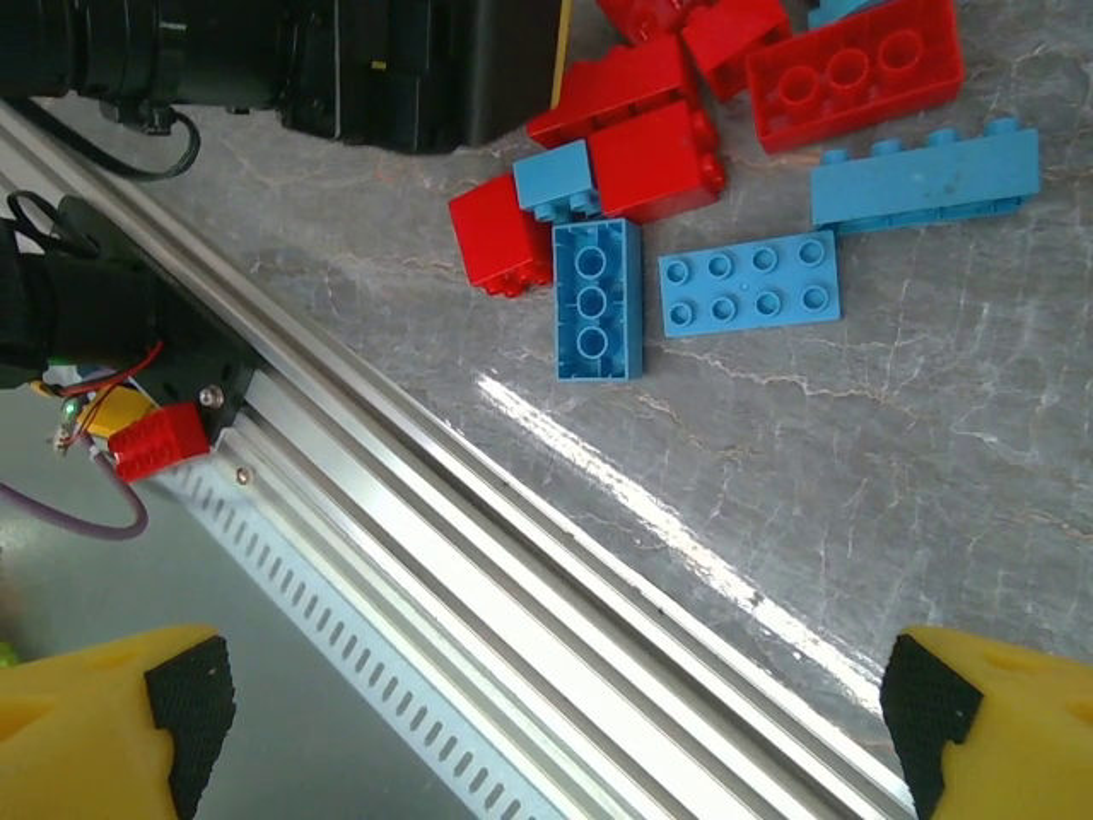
Looking from the camera, should the label 'the light-blue brick located at (598, 255) is on the right of the light-blue lego located at (950, 180)' be rejected?
A. yes
B. no
A. yes
If the image's left-right axis were reversed, which side of the light-blue brick located at (598, 255) would the red lego located at (882, 64) be on: left or right?
A. right
B. left
B. left
Which side of the image centre has room free of the red lego located at (882, 64), right or left?
A. right
B. left
B. left
Counting pixel rows from the top of the image, which of the light-blue brick located at (598, 255) or the red lego located at (882, 64) has the higher row index?
A. the light-blue brick
B. the red lego
A. the light-blue brick
If I push the light-blue lego located at (950, 180) from its right side, will it move away from the centre or toward the centre of the photo?
A. away from the centre
B. toward the centre
B. toward the centre
